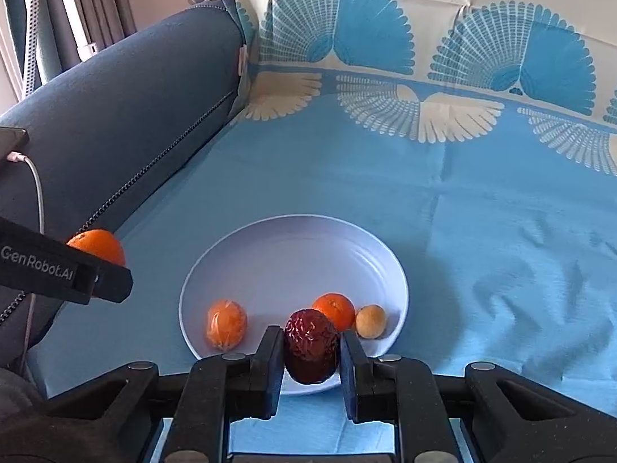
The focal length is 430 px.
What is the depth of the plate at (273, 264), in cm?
38.0
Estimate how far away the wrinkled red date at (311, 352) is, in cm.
13.9
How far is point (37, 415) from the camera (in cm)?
6.4
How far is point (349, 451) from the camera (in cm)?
27.4
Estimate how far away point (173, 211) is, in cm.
46.9
